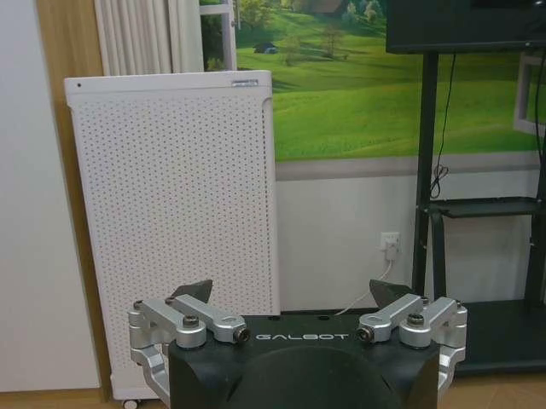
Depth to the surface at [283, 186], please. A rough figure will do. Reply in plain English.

That's 46 inches.

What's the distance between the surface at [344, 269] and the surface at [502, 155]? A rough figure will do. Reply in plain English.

Close to 29 inches.

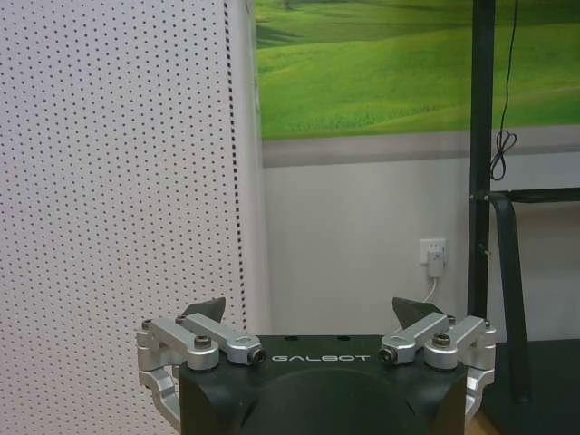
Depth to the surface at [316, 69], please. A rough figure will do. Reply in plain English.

That's 34 inches.

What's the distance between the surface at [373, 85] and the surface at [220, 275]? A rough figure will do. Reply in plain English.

Close to 27 inches.

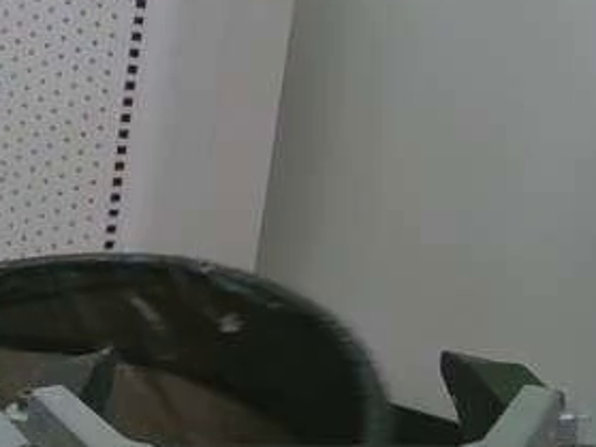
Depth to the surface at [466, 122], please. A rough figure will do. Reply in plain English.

That's 35 inches.

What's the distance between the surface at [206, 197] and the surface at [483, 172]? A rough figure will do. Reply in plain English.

Close to 15 inches.

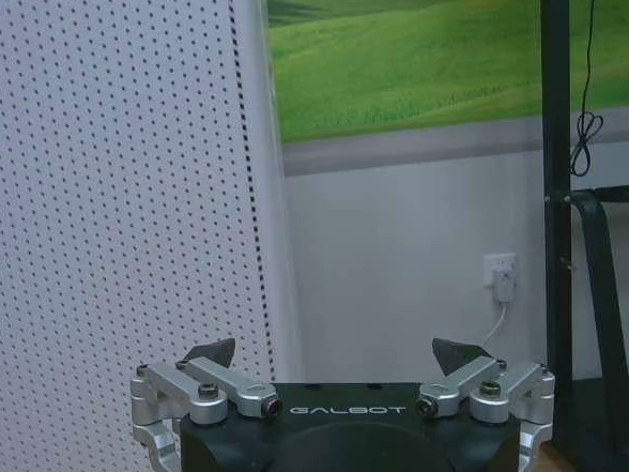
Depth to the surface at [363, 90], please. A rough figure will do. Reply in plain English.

That's 33 inches.

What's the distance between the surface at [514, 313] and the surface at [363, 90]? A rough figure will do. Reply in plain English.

Close to 25 inches.

